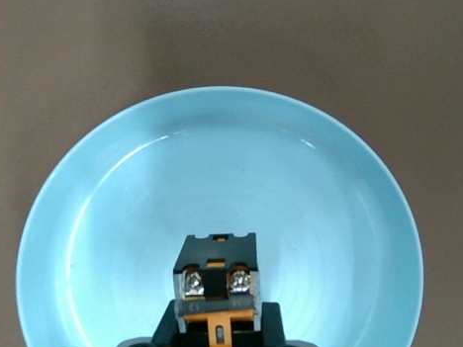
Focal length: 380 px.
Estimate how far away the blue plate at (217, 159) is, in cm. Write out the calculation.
True span ≈ 17.2 cm
Edge pixels: (27, 222), (415, 231)
Span in pixels = √((415 − 27)² + (231 − 222)²) = 388 px
Depth = focal length × true span ÷ span in pixels = 380 × 17.2 ÷ 388 = 16.8 cm
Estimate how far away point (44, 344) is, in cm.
17.6
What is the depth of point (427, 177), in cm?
19.2
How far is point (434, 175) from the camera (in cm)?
19.2
